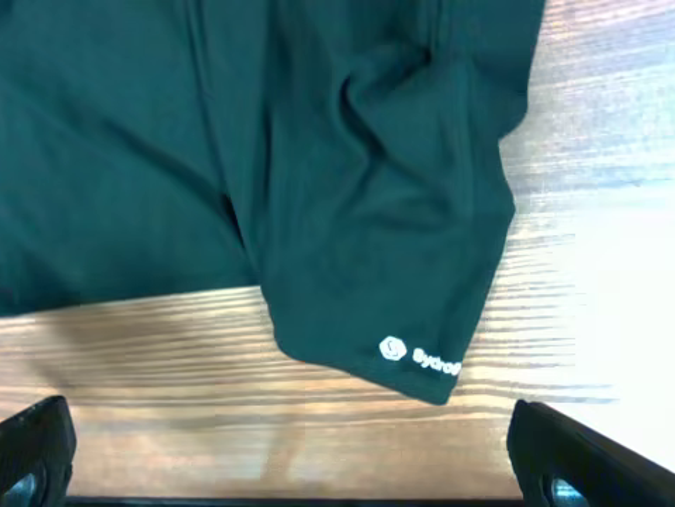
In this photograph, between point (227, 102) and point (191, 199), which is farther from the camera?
point (191, 199)

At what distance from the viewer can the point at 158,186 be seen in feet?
1.160

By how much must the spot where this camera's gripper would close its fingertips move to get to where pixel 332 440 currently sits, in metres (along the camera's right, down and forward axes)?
(0.003, 0.130, 0.308)

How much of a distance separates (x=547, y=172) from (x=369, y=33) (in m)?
0.148

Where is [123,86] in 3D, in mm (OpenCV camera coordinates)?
(-164, -127, 334)

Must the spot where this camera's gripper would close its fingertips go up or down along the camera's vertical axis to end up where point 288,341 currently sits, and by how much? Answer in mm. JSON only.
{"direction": "down", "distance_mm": 36}

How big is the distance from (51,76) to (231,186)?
0.561 feet

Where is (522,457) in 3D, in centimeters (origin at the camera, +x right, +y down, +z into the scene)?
(3.7, 4.1, 9.4)

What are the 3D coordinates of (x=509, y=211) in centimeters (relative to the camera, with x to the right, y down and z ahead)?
(11.5, -2.8, 31.6)

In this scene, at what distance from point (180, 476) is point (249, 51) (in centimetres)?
40.2

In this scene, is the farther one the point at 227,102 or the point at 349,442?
the point at 349,442

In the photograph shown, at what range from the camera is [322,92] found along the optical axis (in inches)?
12.29

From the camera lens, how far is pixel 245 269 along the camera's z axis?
36.4 centimetres

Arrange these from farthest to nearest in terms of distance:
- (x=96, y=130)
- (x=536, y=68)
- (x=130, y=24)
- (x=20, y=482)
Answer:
1. (x=96, y=130)
2. (x=130, y=24)
3. (x=536, y=68)
4. (x=20, y=482)

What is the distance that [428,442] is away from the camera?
1.272ft

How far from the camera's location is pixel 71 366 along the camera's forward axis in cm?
42.8

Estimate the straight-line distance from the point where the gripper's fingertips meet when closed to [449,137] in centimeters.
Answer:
24.8

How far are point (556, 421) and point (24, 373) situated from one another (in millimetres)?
518

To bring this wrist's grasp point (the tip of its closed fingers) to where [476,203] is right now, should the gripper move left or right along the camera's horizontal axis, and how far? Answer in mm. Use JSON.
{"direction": "right", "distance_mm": 101}

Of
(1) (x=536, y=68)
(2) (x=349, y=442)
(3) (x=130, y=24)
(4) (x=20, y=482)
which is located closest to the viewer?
(4) (x=20, y=482)

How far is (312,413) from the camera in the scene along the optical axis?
397 mm

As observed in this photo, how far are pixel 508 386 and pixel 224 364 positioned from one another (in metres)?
0.233

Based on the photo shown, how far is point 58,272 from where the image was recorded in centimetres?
39.5

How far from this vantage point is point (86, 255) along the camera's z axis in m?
0.385

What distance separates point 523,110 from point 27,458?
1.015 feet

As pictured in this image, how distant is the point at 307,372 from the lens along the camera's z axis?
38.5cm

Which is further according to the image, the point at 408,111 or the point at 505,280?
the point at 505,280
